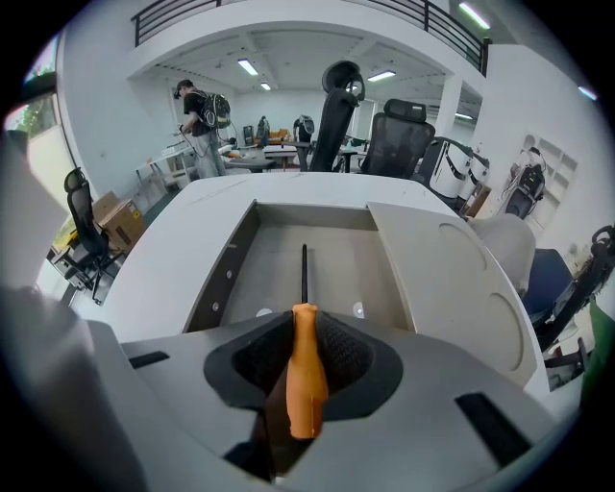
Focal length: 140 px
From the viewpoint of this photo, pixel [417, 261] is 5 inches away.
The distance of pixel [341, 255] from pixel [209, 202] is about 10 inches.
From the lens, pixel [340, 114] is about 18 inches away.
